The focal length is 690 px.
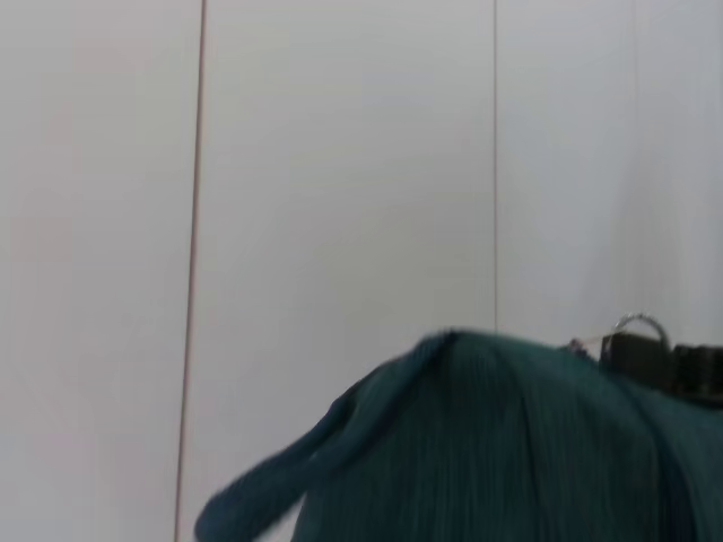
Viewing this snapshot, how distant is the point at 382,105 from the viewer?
656 mm

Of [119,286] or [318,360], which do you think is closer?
[119,286]

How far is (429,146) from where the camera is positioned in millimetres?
701

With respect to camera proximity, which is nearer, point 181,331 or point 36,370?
point 36,370

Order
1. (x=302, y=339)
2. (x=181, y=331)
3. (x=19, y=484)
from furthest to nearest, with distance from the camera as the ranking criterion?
(x=302, y=339), (x=181, y=331), (x=19, y=484)

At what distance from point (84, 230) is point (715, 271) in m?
1.109

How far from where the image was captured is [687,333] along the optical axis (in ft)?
3.616

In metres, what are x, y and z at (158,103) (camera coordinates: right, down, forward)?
(-0.139, -0.122, 0.493)

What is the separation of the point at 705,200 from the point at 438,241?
2.403 feet

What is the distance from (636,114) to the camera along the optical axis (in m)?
1.041

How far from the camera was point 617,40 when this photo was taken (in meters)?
1.016

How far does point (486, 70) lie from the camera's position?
0.781 meters

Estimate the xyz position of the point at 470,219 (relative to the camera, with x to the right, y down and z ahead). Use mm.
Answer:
(125, -59, 739)

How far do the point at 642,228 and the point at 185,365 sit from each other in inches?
30.34

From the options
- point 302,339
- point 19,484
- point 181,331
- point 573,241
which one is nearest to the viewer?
point 19,484

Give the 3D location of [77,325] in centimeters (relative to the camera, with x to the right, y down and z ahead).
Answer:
(-17.6, 3.3, 44.2)

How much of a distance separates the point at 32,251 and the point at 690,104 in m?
1.127

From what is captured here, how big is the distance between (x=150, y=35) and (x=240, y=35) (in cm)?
7.9

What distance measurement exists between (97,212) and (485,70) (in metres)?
0.490

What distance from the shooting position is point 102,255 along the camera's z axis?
0.456 m

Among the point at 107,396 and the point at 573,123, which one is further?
the point at 573,123

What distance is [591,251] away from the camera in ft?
2.996

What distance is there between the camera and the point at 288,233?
565mm
